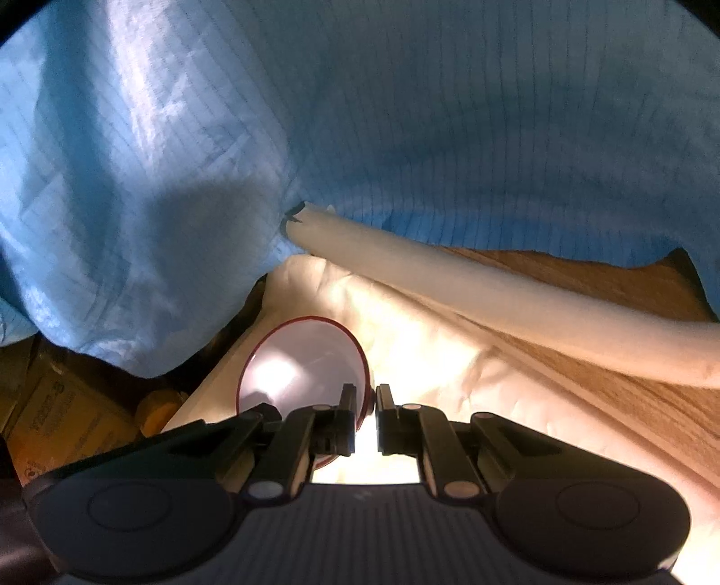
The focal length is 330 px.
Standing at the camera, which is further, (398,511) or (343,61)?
(343,61)

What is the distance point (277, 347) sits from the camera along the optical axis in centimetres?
17.6

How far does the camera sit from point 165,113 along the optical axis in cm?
8.4

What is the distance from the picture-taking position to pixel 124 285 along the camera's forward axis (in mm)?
144

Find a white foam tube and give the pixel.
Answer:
(495, 293)

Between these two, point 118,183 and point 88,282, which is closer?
point 118,183

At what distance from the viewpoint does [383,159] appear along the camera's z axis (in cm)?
11.8

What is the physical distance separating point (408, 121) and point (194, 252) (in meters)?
0.11

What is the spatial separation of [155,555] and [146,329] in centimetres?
17.5

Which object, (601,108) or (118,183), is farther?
(118,183)

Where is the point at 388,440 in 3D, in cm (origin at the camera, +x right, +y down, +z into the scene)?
(0.7, 3.9, 9.6)

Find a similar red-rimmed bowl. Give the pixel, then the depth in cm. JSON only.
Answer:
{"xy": [301, 360], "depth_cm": 17.4}

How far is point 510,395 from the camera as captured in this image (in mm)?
138

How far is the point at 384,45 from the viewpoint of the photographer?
78mm

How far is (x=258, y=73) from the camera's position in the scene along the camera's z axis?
84 millimetres

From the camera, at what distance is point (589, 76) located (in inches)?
2.34

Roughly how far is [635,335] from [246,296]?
0.21 meters

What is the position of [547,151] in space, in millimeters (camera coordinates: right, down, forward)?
(61, -53, 89)
